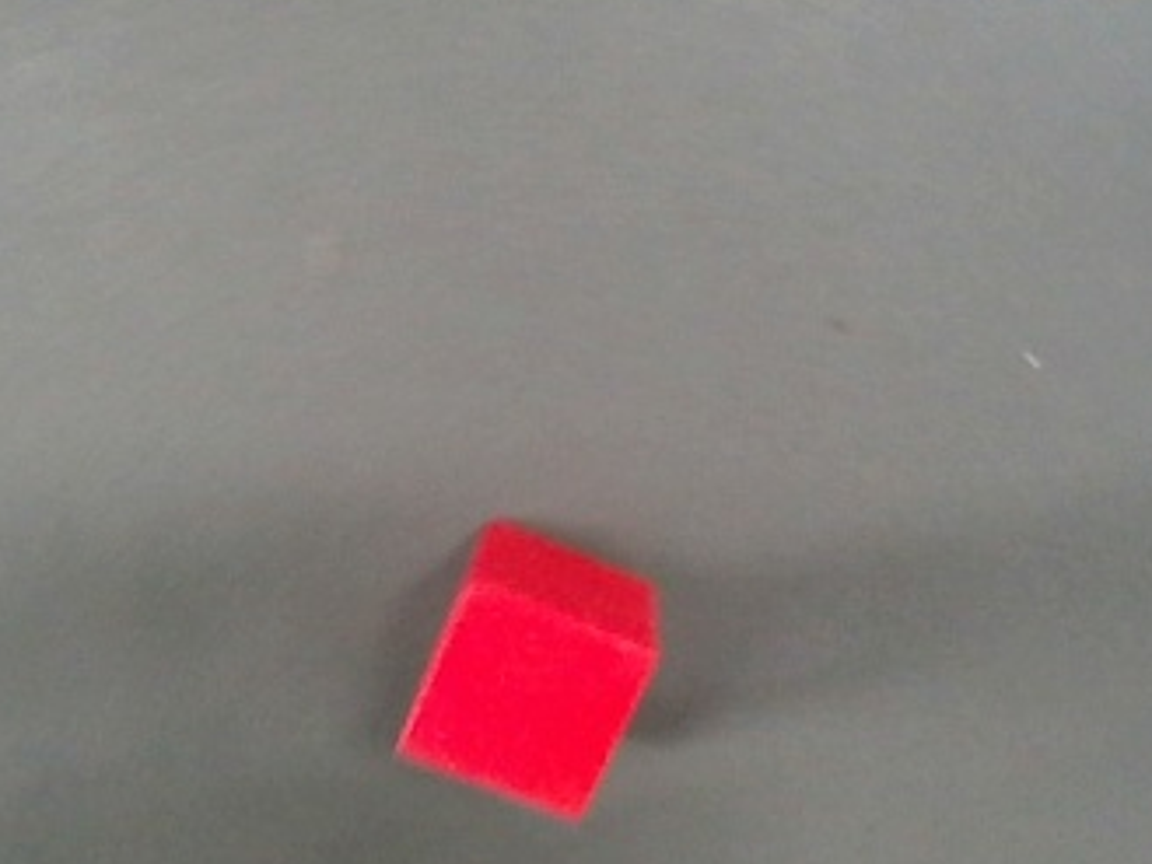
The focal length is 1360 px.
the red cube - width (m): 0.034
